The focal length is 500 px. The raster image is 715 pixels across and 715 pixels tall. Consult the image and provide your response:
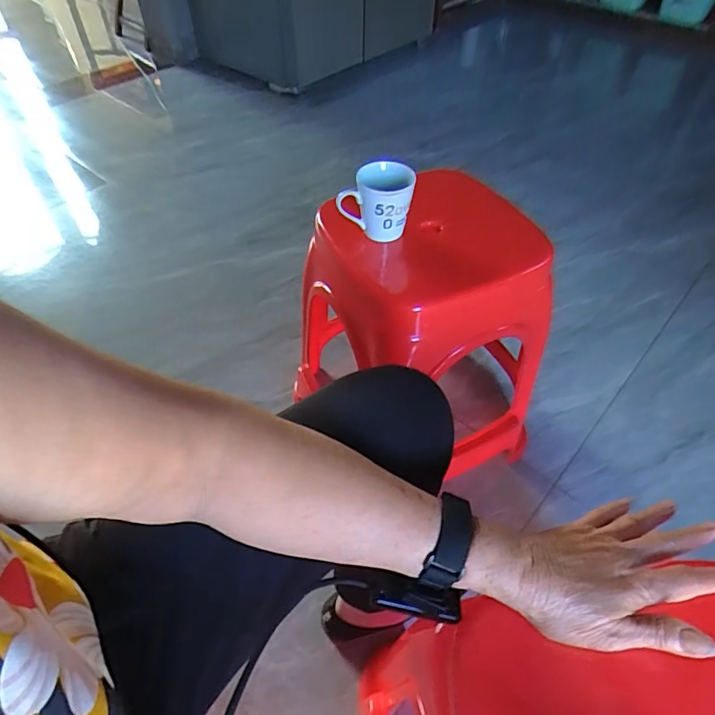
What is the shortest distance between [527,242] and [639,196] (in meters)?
1.082

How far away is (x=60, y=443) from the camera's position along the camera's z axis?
9.00 inches

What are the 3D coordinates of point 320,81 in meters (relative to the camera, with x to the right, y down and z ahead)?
(-0.150, -1.105, 1.986)

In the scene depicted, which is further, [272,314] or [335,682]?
[272,314]

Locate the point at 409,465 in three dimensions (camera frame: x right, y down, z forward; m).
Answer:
(0.043, 0.091, 0.417)

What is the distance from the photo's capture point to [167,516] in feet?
1.096

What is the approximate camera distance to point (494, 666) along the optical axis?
1.145ft

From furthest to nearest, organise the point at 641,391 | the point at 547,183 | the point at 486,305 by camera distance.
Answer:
the point at 547,183 → the point at 641,391 → the point at 486,305

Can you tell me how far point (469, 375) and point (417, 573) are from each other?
77.9cm

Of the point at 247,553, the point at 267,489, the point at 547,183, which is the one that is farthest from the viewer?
the point at 547,183

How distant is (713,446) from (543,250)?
0.628 meters

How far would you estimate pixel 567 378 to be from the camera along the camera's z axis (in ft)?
3.527

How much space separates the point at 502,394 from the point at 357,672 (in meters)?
0.613

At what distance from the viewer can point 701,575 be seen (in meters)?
0.361

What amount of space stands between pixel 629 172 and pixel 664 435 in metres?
0.920

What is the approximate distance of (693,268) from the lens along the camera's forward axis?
1291mm

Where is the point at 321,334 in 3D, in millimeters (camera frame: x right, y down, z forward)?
(-73, -48, 1015)

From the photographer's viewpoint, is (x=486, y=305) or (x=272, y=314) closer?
(x=486, y=305)

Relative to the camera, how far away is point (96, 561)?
0.394 metres

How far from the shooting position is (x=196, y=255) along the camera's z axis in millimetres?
1336

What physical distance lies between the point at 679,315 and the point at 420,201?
2.800 ft

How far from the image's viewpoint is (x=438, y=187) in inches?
28.47

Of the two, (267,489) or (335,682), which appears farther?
(335,682)
